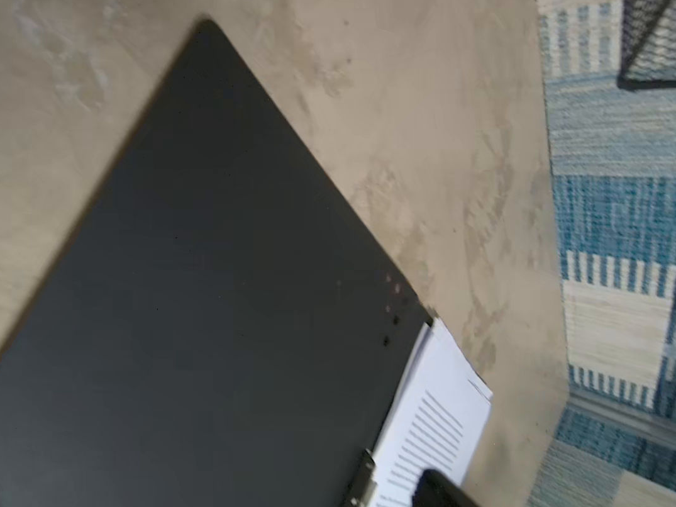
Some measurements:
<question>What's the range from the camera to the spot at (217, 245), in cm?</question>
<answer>About 17.3 cm from the camera.</answer>
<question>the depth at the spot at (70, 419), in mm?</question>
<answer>Its depth is about 131 mm.</answer>
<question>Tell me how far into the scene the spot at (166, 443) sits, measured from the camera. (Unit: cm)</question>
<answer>16.9 cm from the camera.</answer>
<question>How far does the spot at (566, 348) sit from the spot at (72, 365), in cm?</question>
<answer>It's about 87.2 cm.</answer>
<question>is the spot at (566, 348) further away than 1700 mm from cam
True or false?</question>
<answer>False</answer>
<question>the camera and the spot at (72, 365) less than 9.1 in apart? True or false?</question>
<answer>True</answer>
